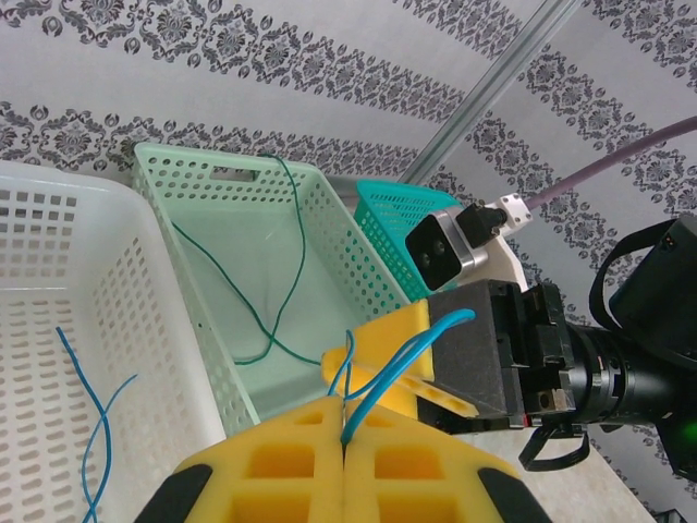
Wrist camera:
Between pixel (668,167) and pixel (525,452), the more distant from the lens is pixel (668,167).
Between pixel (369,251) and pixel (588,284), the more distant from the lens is pixel (588,284).
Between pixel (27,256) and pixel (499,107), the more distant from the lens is pixel (499,107).
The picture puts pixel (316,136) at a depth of 61.8 centimetres.
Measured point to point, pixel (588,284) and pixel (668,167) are 21.2 centimetres apart.
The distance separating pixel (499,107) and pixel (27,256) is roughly 74.8 centimetres.
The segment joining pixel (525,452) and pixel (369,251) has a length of 33.0 centimetres.
